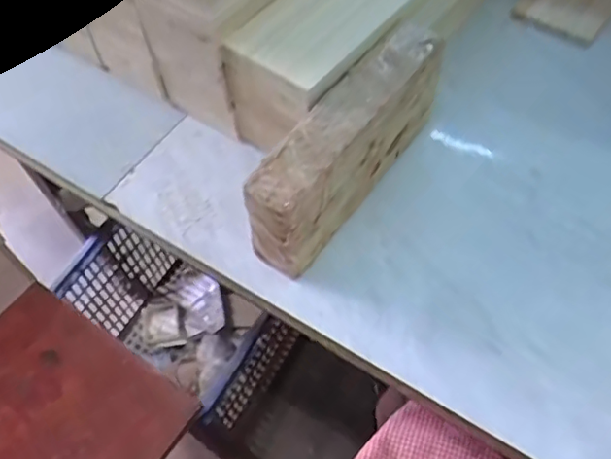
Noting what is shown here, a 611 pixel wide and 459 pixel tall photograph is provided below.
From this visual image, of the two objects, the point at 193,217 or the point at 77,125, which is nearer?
the point at 193,217

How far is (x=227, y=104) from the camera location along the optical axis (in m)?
0.51

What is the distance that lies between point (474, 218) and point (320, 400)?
0.71 m

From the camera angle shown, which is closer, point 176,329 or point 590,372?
point 590,372

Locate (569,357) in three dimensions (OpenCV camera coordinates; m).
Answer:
(0.191, 0.092, 0.418)

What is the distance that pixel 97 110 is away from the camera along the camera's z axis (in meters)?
0.60

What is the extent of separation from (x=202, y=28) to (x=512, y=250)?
29.9cm

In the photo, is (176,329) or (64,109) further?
(176,329)

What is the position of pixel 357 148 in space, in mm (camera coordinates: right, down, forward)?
(38, -60, 426)

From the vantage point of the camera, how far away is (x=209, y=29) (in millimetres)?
446

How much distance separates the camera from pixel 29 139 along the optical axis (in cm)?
56.4

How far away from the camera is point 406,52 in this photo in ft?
1.49

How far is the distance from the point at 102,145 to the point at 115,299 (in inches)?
24.59

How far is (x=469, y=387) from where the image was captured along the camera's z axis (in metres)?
0.41

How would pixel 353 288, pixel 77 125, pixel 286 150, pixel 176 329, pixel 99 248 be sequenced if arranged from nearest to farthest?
pixel 286 150 < pixel 353 288 < pixel 77 125 < pixel 99 248 < pixel 176 329

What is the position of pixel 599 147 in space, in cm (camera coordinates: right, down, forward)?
(28.4, -7.9, 56.0)

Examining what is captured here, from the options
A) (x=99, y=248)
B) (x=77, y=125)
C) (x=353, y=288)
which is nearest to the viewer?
(x=353, y=288)

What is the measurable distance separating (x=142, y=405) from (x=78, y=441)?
78mm

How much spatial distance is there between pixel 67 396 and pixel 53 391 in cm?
1.9

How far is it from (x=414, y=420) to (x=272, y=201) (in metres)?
0.24

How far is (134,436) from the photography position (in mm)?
639

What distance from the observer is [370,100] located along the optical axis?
1.385ft

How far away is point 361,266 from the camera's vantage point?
1.537 ft
